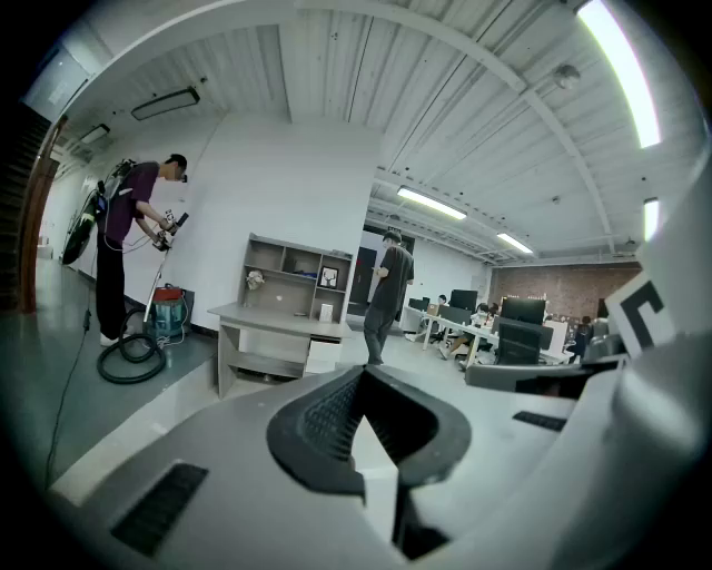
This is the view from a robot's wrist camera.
1. Estimate depth: the point at x=484, y=199. [feet] Digits only.
7.6
2. Of the two, the point at x=438, y=248 and the point at x=412, y=340, which one is farther back?
point at x=438, y=248
3. what is distance between the point at x=502, y=251 and the point at x=438, y=248
[feet] Digits only.
5.9
4. What's the distance to the point at x=407, y=212 from the camera position in feet? Digits only.
10.6
5. If I drew a straight line from the point at x=412, y=340 to the point at x=484, y=199, how long would it be in feet? Digits only.
10.7
6. How far from the point at x=464, y=345 is the point at x=407, y=212 in feet? Digits only.
9.9
7. At what distance from the camera does the point at x=464, y=345 appear in feet? Digits only.
9.9
8. What's the distance to the point at x=502, y=251 from the camera position in feet? Digits only.
12.2
